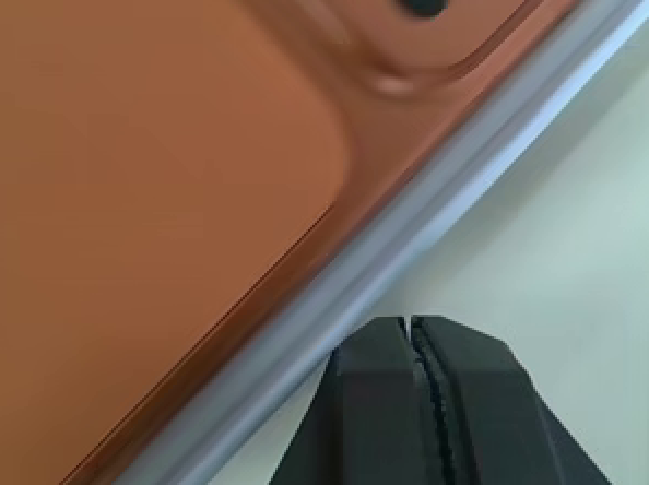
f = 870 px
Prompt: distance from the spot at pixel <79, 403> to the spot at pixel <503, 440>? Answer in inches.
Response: around 1.8 inches

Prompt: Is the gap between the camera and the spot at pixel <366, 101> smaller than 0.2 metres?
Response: yep

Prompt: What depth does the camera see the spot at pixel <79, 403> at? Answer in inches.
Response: around 3.5 inches

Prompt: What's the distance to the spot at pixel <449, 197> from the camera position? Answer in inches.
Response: around 4.1 inches

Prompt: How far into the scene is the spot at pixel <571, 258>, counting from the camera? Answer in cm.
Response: around 12.8 centimetres

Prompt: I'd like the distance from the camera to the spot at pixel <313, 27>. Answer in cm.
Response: around 9.8 centimetres

